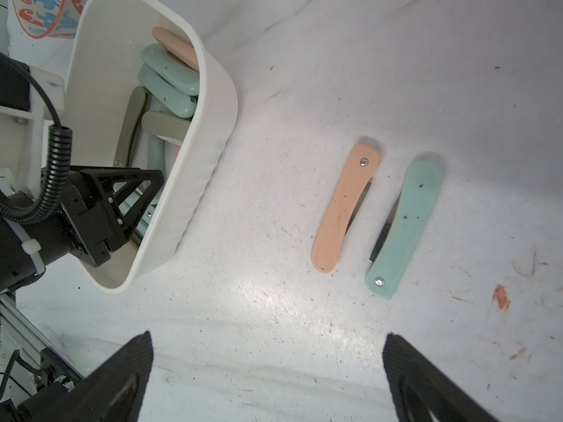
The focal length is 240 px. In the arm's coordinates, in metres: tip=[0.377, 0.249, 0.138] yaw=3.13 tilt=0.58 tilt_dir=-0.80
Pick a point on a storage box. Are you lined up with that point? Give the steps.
Storage box: pixel (194, 165)
Spot straight below the gripper: (325, 271)
Gap right in the image ≈ -0.101 m
Gap up in the image ≈ 0.080 m
Image right, in the arm's axes = (cos(yaw), sin(yaw)) = (cos(3.13), sin(3.13)) = (-1.000, 0.012)
Image up, in the arm's axes = (-sin(yaw), cos(yaw)) = (-0.012, -1.000)
Move = gap right · image right + gap up · image up = -0.101 · (-1.000, 0.012) + 0.080 · (-0.012, -1.000) = (0.100, -0.081) m
Goal = tip + move = (0.377, 0.249) + (0.100, -0.081) = (0.477, 0.168) m
Length of the move = √(0.100² + (-0.081)²) = 0.129 m
Lined up (within 0.02 m)? 0.129 ≥ 0.02, so no
